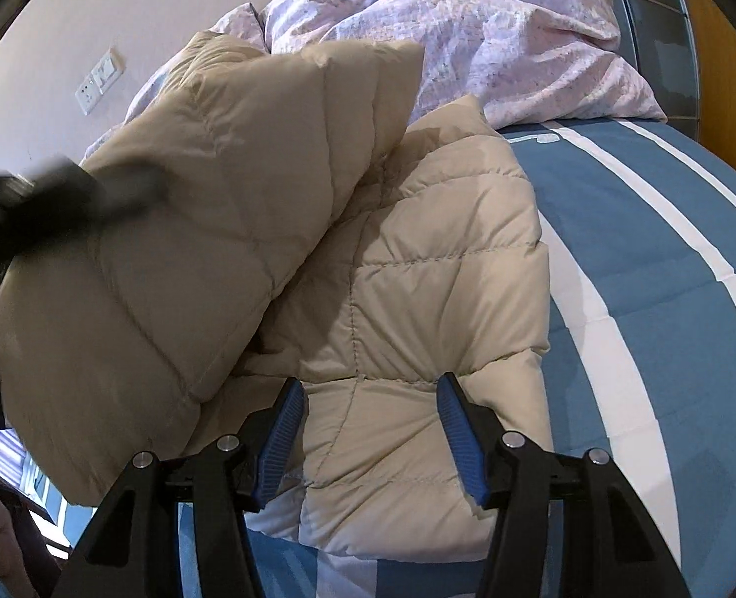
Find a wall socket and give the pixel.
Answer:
[98, 83]

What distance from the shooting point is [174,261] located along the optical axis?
80 millimetres

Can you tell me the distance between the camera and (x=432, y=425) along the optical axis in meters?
0.108

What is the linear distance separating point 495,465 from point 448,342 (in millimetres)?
55

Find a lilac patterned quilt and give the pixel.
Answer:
(470, 48)

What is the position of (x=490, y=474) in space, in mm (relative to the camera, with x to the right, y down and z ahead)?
(30, 43, 62)

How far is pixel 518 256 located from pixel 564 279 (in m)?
0.079

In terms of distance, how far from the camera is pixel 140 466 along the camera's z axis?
2.14 inches

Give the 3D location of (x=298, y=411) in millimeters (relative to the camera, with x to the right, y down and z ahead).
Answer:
(-26, 42, 108)

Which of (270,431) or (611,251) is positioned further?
(611,251)

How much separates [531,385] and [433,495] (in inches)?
1.90

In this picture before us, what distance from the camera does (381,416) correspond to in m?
0.113

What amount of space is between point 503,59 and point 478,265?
0.337 meters

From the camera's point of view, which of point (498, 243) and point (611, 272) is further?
point (611, 272)

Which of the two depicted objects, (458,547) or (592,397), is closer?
(458,547)

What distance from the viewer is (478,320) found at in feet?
0.350

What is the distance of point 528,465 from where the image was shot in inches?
2.32

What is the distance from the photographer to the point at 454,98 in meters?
0.319

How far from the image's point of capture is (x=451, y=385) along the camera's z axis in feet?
0.331
